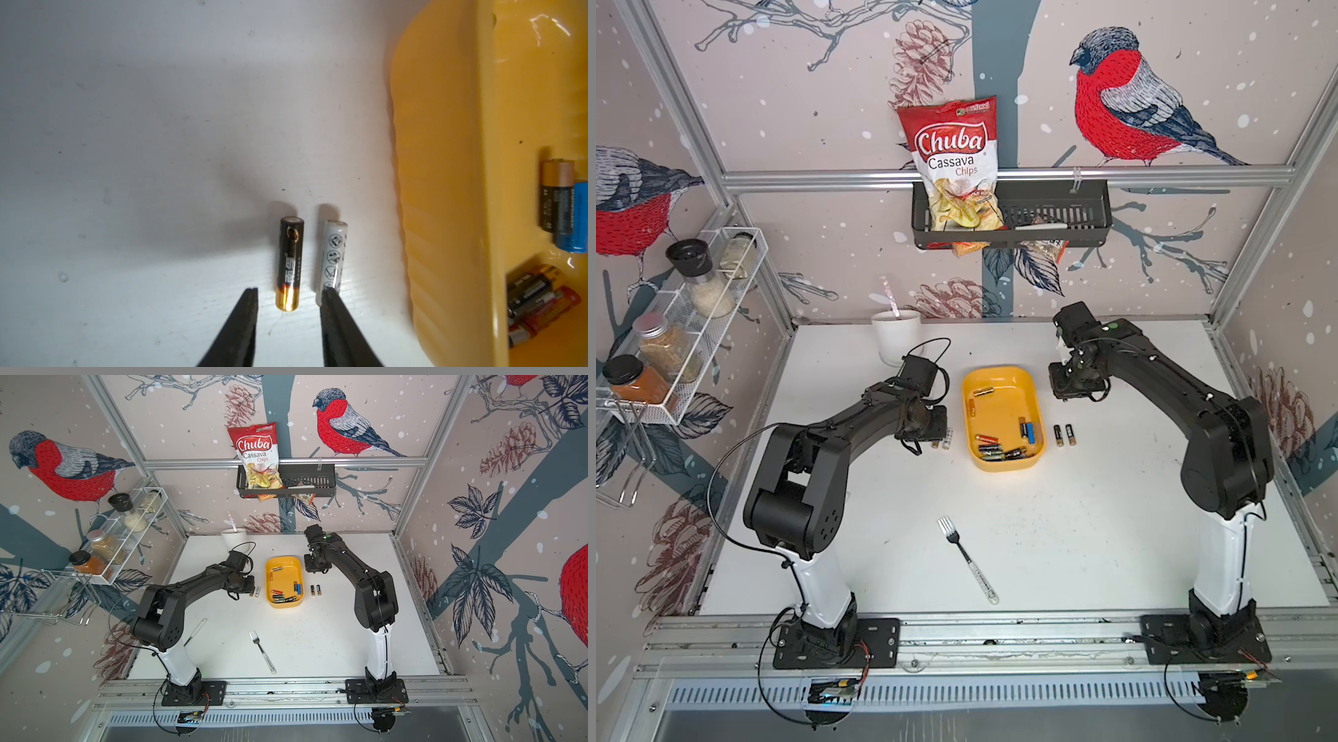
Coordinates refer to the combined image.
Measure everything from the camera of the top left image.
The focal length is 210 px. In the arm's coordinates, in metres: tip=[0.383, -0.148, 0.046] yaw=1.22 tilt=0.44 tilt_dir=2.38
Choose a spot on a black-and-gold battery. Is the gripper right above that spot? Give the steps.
Black-and-gold battery: pixel (290, 267)
Spot straight below the gripper: (284, 273)
Error right in the picture ≈ 0.003 m
Error up in the picture ≈ 0.003 m
Picture right, in the arm's axes = (cos(yaw), sin(yaw)) = (cos(1.22), sin(1.22)) = (0.344, 0.939)
Picture up, in the arm's axes = (-sin(yaw), cos(yaw)) = (-0.939, 0.344)
Move = error right × picture right + error up × picture up = 0.003 × (0.344, 0.939) + 0.003 × (-0.939, 0.344) = (-0.002, 0.004) m
Goal = tip + move = (0.383, -0.148) + (-0.002, 0.004) = (0.381, -0.144) m
Distance to move = √((-0.002)² + 0.004²) = 0.004 m
Lined up (within 0.02 m)? 0.004 < 0.02, so yes
